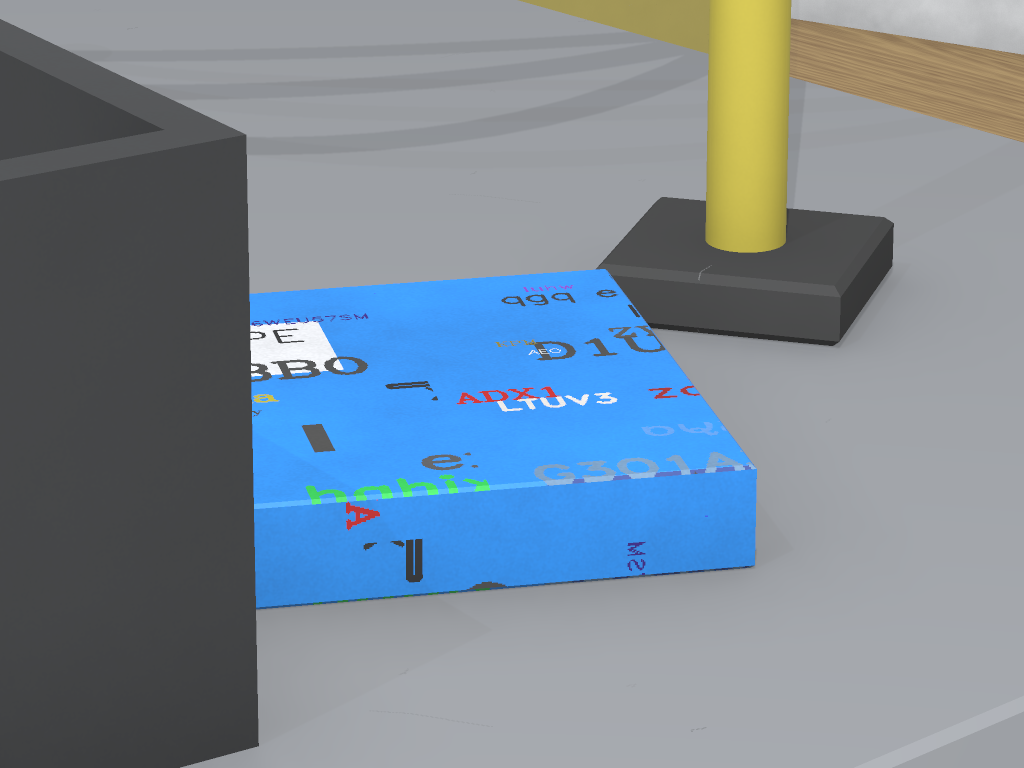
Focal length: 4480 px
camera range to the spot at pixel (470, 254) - 111.8cm
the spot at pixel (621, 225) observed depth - 114.0cm
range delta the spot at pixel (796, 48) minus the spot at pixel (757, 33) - 325.1cm
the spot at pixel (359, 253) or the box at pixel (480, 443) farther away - the spot at pixel (359, 253)
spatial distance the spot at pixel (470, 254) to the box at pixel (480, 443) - 19.4cm
